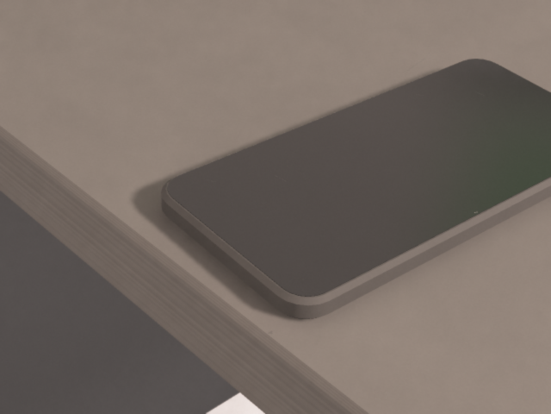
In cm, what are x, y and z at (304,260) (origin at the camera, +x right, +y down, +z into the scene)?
(0.8, 1.6, 32.9)

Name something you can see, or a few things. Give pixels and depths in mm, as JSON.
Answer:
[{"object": "phone", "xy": [371, 186], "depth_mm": 362}]

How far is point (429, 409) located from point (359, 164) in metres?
0.103

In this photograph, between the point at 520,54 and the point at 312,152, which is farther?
the point at 520,54

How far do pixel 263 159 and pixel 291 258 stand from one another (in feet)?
0.172

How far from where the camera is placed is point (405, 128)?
391mm

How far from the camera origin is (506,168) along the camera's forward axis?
37.4cm

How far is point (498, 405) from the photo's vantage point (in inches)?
11.70

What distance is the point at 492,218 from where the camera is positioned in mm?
356

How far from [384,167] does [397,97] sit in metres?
0.046

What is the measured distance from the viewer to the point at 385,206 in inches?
13.91

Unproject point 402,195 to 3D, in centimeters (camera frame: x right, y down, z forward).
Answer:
(4.0, -0.4, 35.9)

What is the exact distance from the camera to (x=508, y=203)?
1.179ft

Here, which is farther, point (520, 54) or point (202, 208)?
point (520, 54)

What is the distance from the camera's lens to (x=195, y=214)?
345 millimetres

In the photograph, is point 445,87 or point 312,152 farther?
point 445,87

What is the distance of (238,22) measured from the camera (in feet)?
1.535
